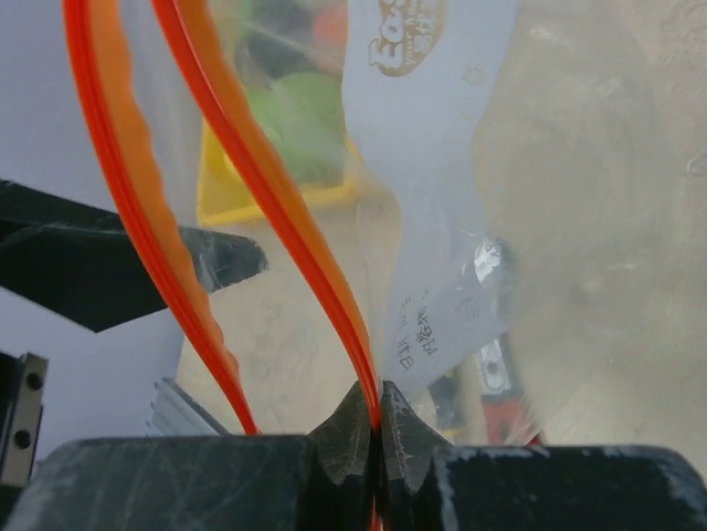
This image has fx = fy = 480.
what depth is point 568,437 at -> 0.309 m
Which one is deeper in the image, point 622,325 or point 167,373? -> point 167,373
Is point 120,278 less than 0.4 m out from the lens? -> yes
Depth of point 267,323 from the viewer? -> 0.545 m
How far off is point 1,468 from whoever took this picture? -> 0.158 m
